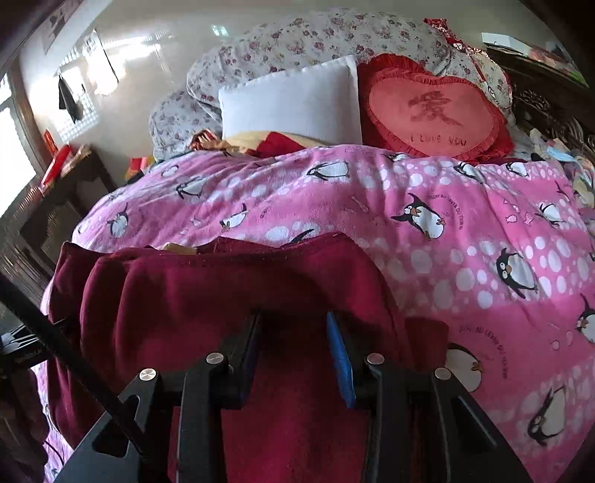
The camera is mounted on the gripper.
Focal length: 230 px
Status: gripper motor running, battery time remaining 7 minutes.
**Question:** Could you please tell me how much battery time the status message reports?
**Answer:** 7 minutes

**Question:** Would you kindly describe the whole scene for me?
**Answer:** A dark red piece of cloth is in front of the black gripper jaws, with a pink penguin-print cover spread out behind it. Farther back are a white pillow, a red heart cushion and a large heap covered in floral fabric. Dark furniture stands at both sides of the room, and light comes in from the left.

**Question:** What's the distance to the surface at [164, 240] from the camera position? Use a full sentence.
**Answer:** Judging by eye, the surface at [164, 240] is 0.244 m from the camera.

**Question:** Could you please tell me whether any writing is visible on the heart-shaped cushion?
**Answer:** Yes, there is.

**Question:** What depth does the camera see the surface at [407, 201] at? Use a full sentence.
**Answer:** From the lens, the surface at [407, 201] is about 0.201 m away.

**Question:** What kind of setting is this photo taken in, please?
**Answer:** It is an indoor room that looks like a bedroom, with a bed covered in patterned bedding.

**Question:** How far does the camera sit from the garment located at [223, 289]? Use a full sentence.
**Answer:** In camera coordinates, the garment located at [223, 289] has a depth of 0.130 m.

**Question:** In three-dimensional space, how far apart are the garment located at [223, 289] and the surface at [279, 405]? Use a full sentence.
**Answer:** The estimated distance from the surface at [279, 405] to the garment located at [223, 289] is 0.073 m.

